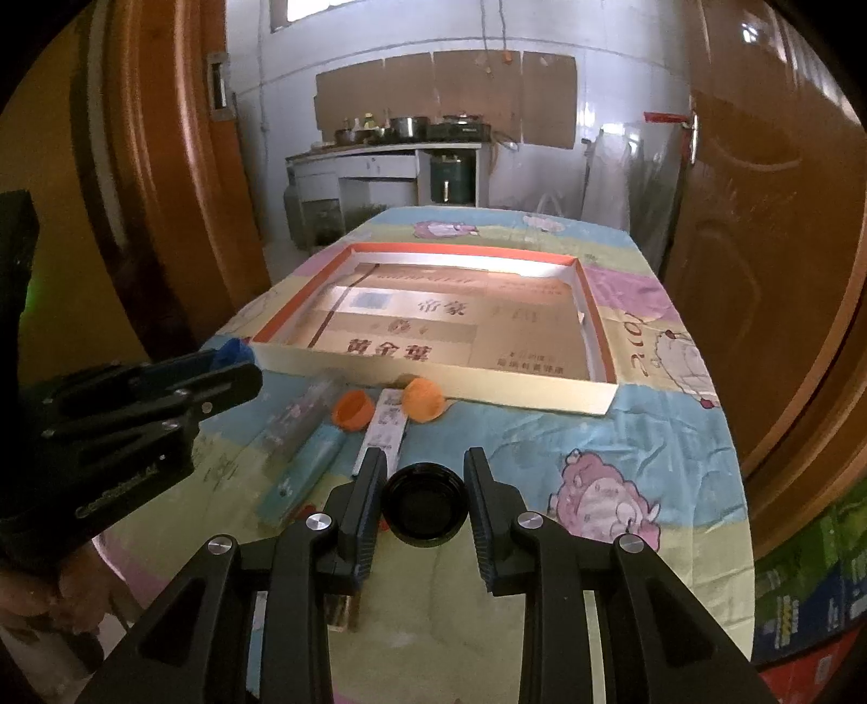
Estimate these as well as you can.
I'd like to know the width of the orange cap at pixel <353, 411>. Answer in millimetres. 30mm
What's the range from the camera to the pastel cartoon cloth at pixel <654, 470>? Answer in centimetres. 18.5cm
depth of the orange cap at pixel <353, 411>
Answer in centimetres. 22.6cm
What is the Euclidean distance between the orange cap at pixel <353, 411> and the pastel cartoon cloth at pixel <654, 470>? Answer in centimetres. 21.6cm
